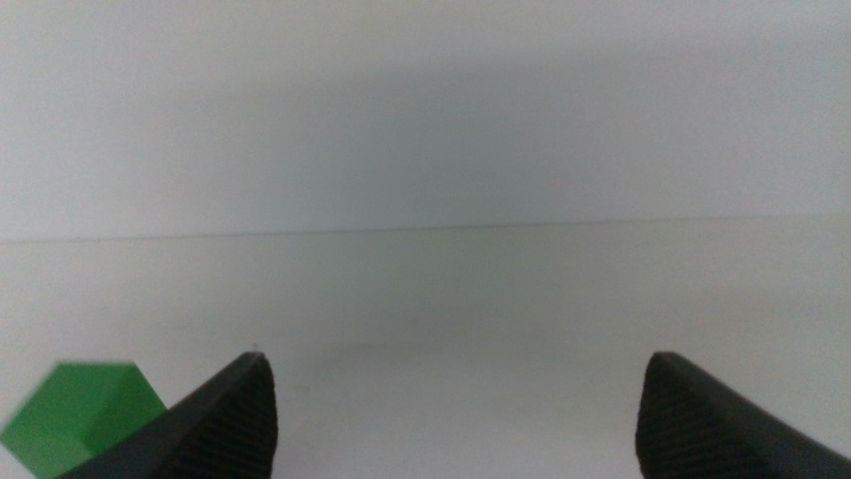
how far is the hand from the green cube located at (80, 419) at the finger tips My estimate: 274 mm.
